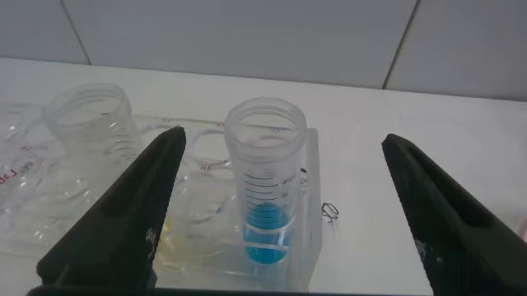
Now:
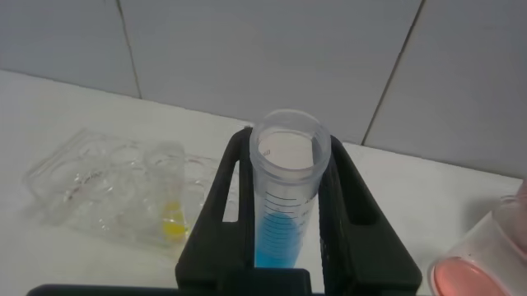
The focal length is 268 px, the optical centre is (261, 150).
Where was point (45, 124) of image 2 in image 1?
out of view
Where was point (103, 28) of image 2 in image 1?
out of view
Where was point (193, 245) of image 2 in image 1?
on the gripper
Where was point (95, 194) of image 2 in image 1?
[23, 196]
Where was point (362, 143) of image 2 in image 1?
[383, 87]
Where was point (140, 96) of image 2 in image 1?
[89, 61]
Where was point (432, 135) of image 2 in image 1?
[477, 62]
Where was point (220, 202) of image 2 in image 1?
on the gripper
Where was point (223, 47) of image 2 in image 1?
out of view
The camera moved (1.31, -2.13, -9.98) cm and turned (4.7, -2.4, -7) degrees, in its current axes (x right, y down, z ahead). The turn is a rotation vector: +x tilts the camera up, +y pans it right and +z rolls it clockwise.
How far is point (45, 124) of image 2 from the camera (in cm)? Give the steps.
Same point in image 1: out of view, so can't triangulate
Depth ≈ 41.5 cm
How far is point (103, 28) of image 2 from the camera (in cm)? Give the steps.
Same point in image 1: out of view, so can't triangulate
Depth ≈ 42.3 cm
